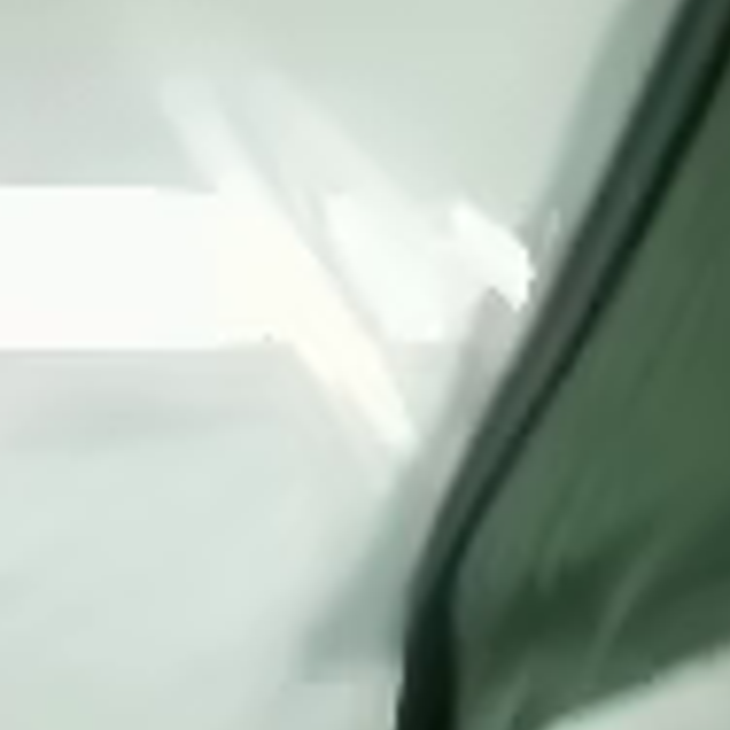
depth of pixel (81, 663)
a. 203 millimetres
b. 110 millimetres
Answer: a
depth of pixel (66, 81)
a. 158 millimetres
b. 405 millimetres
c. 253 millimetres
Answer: a
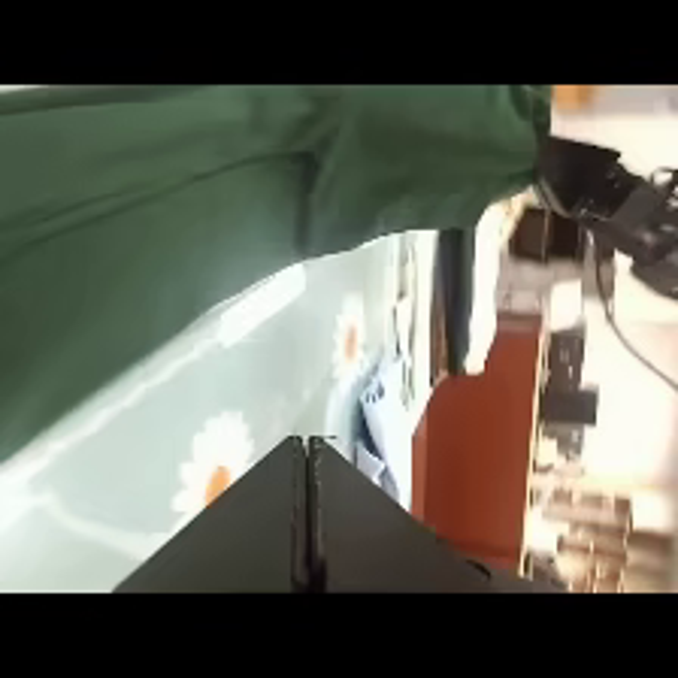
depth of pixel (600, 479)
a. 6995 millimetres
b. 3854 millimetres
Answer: b
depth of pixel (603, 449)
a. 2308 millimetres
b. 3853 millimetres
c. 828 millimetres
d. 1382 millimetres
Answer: b
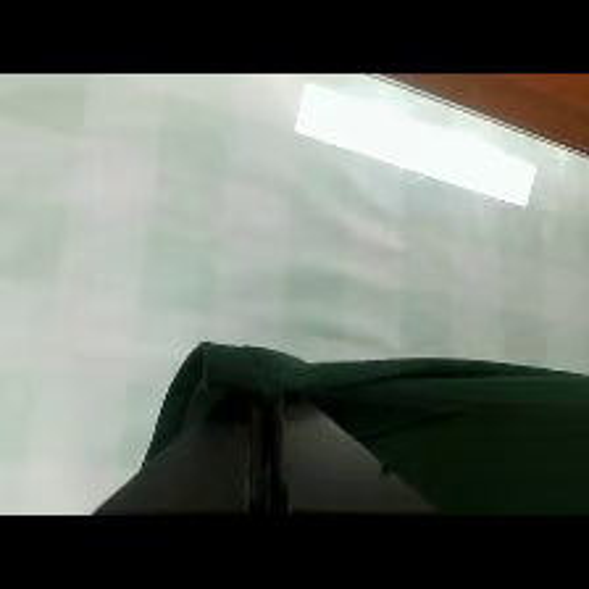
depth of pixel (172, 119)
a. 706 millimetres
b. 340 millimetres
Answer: b
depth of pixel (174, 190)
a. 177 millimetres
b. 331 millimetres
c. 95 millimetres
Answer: b
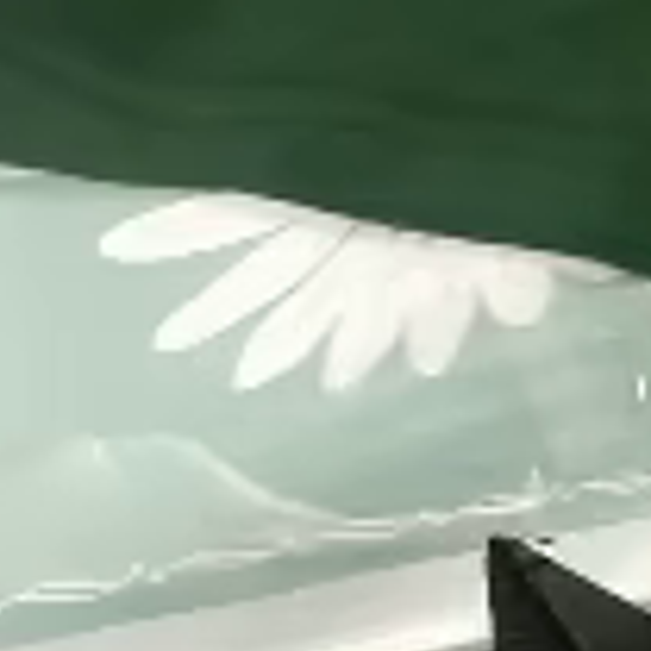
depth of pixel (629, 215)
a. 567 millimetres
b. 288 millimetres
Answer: b
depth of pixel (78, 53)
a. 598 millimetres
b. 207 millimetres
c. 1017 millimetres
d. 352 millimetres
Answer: b
